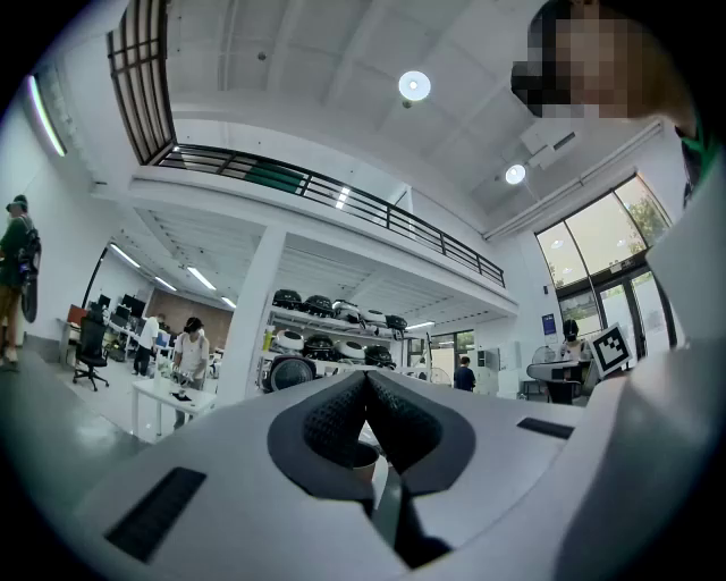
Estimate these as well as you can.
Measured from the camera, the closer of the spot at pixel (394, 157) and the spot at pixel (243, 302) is the spot at pixel (243, 302).
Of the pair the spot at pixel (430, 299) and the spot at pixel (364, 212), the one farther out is the spot at pixel (430, 299).
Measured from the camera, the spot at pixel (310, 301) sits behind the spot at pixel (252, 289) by 0.32 metres.
